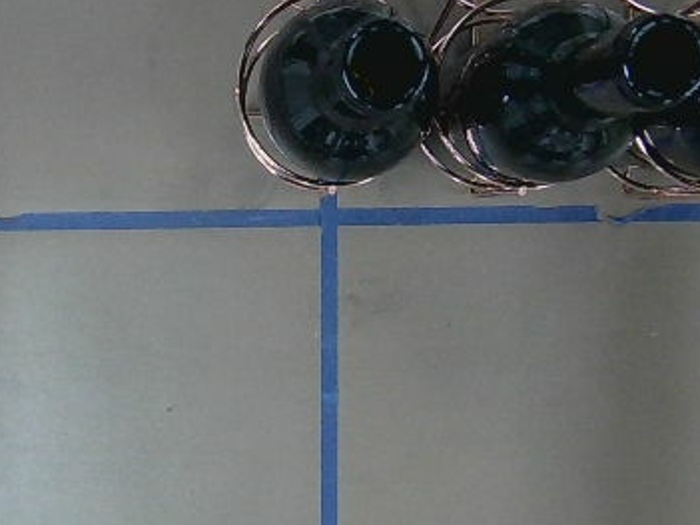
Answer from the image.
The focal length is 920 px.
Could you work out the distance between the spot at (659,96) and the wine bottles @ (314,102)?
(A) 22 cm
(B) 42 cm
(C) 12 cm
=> C
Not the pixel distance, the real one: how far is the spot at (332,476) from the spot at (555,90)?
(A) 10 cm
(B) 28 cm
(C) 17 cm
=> B
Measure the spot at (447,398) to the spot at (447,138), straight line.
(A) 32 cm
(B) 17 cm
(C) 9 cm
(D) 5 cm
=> B
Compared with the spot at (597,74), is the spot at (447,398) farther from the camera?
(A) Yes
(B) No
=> A
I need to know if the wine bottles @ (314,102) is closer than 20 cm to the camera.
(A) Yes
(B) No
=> B
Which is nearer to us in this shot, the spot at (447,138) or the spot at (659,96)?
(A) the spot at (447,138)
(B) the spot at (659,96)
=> B
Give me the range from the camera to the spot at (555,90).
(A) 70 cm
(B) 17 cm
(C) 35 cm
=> C
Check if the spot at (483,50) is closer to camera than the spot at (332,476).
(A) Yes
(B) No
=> A
